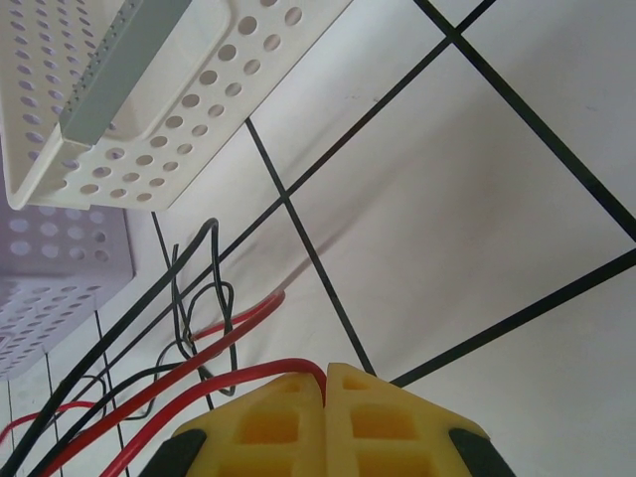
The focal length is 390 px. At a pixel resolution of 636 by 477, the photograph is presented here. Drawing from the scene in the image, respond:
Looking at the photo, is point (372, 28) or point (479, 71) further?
point (372, 28)

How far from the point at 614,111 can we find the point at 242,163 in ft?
0.536

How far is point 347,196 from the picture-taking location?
6.76 inches

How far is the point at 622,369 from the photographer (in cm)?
10.9

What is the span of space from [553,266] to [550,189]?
25 mm

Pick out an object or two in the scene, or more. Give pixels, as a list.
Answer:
- thin red cable [288, 362]

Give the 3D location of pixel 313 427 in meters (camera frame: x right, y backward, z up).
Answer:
(-0.001, -0.064, -0.030)

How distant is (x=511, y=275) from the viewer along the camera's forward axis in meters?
0.129

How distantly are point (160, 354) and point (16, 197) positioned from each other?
0.117 meters

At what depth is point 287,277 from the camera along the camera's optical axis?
0.187 metres

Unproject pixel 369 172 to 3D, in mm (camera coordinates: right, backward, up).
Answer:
(22, -166, 30)

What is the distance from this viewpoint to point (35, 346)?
313 mm

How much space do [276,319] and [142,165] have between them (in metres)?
0.108

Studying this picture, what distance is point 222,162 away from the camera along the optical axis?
0.226 m

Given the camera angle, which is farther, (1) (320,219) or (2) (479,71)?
(1) (320,219)

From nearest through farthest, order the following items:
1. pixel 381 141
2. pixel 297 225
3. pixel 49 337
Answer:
pixel 381 141 < pixel 297 225 < pixel 49 337

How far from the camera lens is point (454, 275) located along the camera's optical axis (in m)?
0.140

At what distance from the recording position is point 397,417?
0.070m
